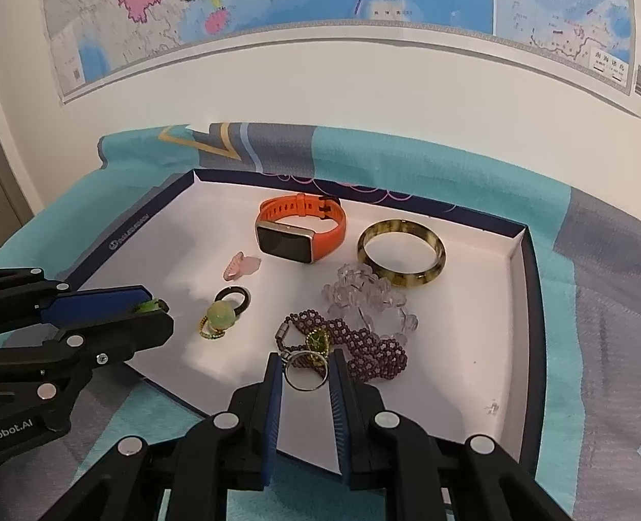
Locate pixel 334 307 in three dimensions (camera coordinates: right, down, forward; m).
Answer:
(0.008, 0.027, 0.179)

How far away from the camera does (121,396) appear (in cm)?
14.4

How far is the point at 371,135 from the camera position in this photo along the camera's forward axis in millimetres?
282

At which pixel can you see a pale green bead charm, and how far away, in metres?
(220,315), 0.169 metres

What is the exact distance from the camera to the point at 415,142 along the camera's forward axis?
268 mm

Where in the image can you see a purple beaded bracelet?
(352, 340)

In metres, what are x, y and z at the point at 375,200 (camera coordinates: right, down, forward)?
(0.042, -0.046, 0.232)

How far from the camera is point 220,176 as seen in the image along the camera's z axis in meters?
0.28

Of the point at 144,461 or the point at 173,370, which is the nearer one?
the point at 144,461

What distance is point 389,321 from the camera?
0.17m

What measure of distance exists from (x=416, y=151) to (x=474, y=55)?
0.11 metres

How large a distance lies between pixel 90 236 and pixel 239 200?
0.576ft

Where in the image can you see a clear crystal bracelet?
[368, 299]

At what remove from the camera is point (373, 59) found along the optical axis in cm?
24.0

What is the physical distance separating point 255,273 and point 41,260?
0.895ft

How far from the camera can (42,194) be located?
86.7 cm

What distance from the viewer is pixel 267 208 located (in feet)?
0.79

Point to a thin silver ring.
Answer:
(304,377)

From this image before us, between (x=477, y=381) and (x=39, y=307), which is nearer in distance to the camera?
(x=39, y=307)

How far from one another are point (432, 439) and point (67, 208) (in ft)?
1.59

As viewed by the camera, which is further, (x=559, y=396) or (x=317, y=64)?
(x=317, y=64)
